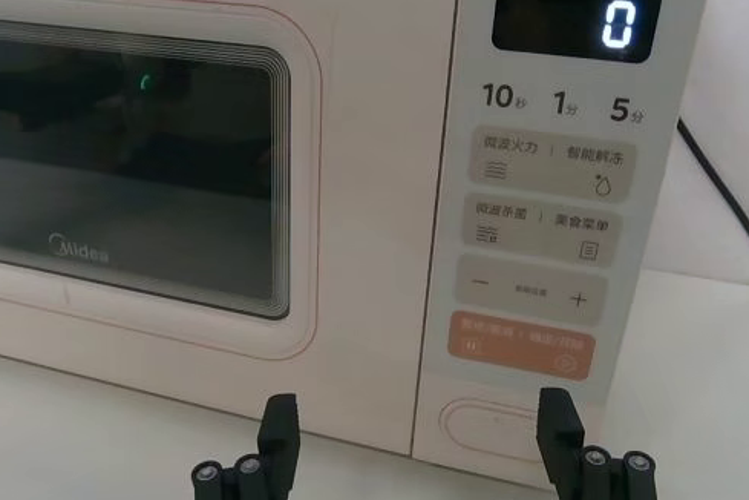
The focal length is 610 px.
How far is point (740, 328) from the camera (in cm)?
43.1
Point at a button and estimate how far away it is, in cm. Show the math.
Pixel: (585, 167)
Opposite edges: (473, 154), (632, 174)
Size in pixels = sqrt((632 - 473)**2 + (174 - 154)**2) = 160 px
True size ~ 5.7 cm
Distance = focal length * true size / size in pixels = 610 * 5.7 / 160 = 21.7 cm
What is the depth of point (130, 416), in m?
0.318
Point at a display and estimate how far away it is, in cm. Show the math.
Pixel: (546, 17)
Opposite edges: (495, 11), (654, 26)
Size in pixels = sqrt((654 - 495)**2 + (26 - 11)**2) = 160 px
True size ~ 5.1 cm
Distance = focal length * true size / size in pixels = 610 * 5.1 / 160 = 19.4 cm
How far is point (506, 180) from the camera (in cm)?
22.4
